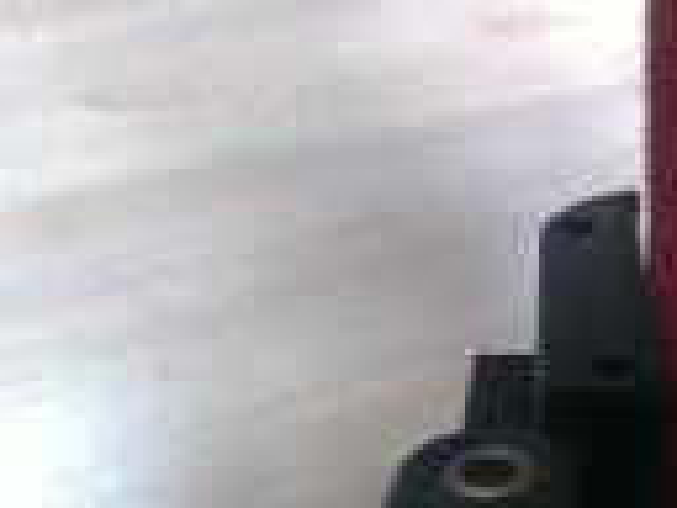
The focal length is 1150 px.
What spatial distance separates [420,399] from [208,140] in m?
0.072

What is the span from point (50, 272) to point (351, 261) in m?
0.052

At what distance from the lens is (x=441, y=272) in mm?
218

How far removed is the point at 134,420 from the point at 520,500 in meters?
0.133

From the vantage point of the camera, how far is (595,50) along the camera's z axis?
10.37 inches

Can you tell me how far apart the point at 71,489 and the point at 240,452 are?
0.084 feet

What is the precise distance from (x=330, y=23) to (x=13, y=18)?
0.065 meters

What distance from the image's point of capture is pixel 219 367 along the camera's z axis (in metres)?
0.202

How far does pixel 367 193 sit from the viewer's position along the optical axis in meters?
0.230

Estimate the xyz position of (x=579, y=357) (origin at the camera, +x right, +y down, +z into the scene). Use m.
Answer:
(0.018, 0.008, 0.084)

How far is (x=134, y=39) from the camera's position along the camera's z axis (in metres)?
0.256

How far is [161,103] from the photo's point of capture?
243 millimetres

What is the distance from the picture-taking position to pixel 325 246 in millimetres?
221

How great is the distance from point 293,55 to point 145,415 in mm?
94

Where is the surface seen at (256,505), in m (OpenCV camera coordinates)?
(-0.012, 0.039, 0.186)

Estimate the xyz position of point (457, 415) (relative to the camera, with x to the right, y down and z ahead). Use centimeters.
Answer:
(2.1, 2.8, 19.7)

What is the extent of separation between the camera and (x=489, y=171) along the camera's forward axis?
0.236 metres

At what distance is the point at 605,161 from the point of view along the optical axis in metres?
0.240
